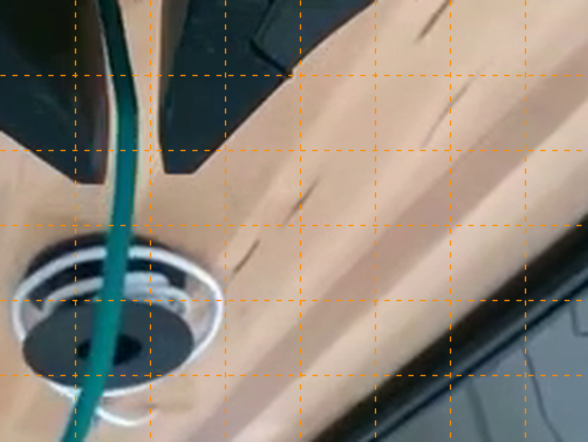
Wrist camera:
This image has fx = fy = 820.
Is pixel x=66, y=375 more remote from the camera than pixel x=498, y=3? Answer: yes
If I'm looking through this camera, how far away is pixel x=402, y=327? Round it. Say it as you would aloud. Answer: forty-one centimetres
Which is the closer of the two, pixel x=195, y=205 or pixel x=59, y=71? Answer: pixel x=59, y=71
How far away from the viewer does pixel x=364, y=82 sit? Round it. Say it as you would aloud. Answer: twenty-eight centimetres
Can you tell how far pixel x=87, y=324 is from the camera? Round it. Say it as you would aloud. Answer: thirty centimetres
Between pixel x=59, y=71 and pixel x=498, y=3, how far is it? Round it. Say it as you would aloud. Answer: twenty centimetres
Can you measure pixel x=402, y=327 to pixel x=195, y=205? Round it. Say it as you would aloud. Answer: fifteen centimetres
